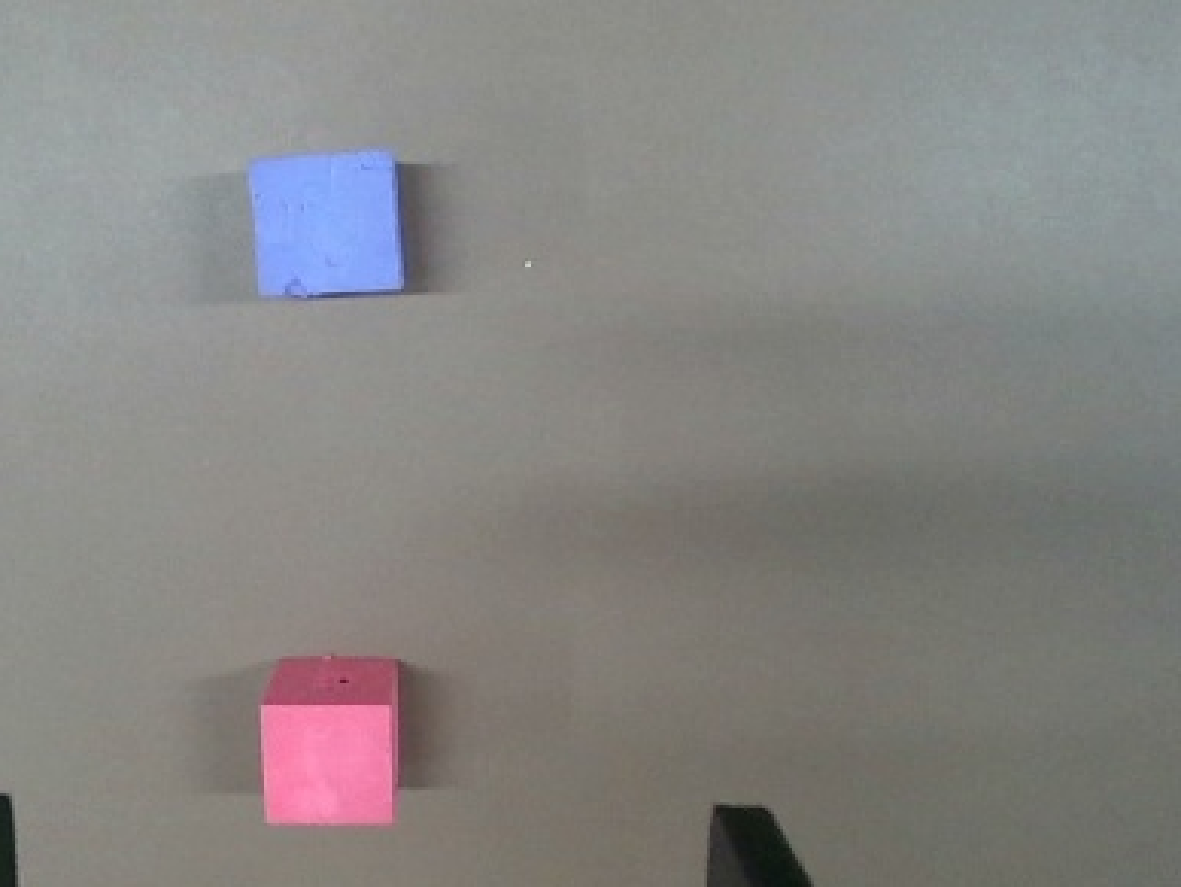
Does the width of the red-pink cube at (329, 709) exceed 0.036m?
[A] Yes [B] No
A

Compared with the blue-purple cube at (323, 208), is the red-pink cube at (329, 709) down or up in the picture?
[A] down [B] up
A

Do you think the blue-purple cube at (323, 208) is too wide for the gripper fingers if they open to 0.032m?
[A] No [B] Yes
B

Right or left: which way would the red-pink cube at (329, 709) need to move to be horizontally centred in the frame?
[A] right [B] left
A

Would the blue-purple cube at (323, 208) need to be nudged right or left to be horizontally centred in the image?
[A] left [B] right
B

